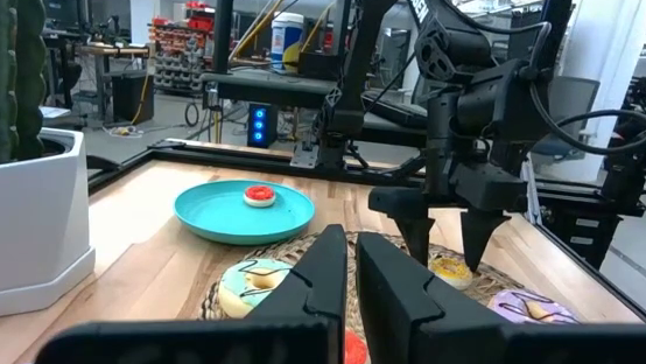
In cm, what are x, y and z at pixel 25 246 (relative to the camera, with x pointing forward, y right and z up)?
(27.0, -21.6, -4.7)

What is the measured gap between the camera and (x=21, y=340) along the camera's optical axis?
0.840 ft

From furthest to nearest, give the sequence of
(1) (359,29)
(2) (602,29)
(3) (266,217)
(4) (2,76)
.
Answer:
(2) (602,29) → (1) (359,29) → (3) (266,217) → (4) (2,76)

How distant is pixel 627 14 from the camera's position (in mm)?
2439

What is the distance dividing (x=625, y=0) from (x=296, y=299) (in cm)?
331.0

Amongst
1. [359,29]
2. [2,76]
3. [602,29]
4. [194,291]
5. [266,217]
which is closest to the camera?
[2,76]

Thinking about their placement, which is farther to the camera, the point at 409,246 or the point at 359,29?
the point at 359,29

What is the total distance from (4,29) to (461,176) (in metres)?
0.366

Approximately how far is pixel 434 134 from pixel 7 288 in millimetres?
389

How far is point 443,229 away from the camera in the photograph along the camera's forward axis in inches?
20.27

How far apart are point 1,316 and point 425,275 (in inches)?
13.03

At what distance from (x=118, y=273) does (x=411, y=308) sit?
33.3 cm

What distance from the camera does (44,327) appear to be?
0.876 ft

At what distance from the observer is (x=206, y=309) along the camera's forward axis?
30.3 cm

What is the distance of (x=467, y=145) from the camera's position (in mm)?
380

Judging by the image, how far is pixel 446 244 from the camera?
0.478 m

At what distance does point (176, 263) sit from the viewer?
34.9cm

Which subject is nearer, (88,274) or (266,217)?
(88,274)

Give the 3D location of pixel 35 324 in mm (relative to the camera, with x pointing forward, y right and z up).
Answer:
(268, -207, -103)

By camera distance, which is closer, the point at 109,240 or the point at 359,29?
the point at 109,240

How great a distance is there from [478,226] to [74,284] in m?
0.362

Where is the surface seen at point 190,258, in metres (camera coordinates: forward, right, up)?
(0.356, -0.125, -0.072)

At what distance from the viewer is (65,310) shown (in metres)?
0.283
